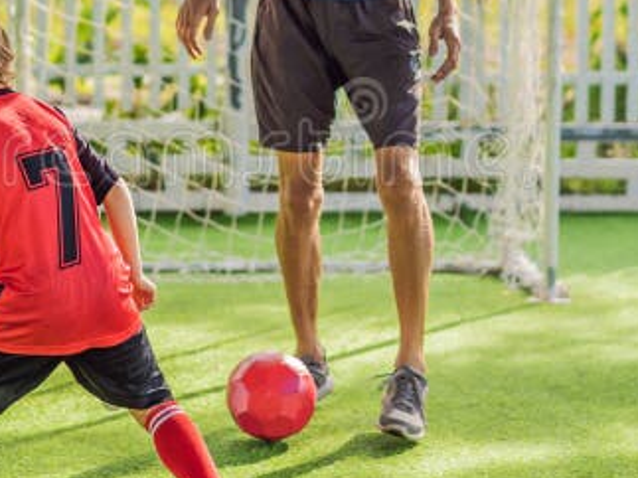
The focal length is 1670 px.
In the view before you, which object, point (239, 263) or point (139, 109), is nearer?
point (239, 263)

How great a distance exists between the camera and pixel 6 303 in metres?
2.80

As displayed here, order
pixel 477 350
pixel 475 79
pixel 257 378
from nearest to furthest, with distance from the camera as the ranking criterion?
pixel 257 378, pixel 477 350, pixel 475 79

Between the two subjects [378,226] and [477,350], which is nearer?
[477,350]

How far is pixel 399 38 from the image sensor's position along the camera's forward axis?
3866 millimetres

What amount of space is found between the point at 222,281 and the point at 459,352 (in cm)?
125

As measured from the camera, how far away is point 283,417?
360cm

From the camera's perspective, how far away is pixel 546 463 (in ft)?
11.7

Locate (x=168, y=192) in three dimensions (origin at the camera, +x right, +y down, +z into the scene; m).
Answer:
(-0.65, -0.20, 7.17)

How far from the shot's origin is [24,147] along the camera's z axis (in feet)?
9.25

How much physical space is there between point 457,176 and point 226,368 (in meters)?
3.10

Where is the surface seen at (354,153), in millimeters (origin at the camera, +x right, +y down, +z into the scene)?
(153, -370, 7190)

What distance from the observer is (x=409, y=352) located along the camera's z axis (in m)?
3.85

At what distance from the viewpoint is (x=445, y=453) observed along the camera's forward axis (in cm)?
364

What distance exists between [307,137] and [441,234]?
2725 millimetres

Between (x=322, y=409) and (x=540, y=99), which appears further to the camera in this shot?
(x=540, y=99)

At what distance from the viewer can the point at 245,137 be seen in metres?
7.00

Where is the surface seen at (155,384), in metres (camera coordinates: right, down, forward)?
(-0.28, 0.25, 2.90)

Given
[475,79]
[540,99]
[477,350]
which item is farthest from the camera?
[475,79]

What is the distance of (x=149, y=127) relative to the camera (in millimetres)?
6978

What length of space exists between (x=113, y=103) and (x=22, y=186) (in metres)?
4.96

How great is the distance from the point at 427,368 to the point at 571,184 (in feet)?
10.9

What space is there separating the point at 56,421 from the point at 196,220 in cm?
304
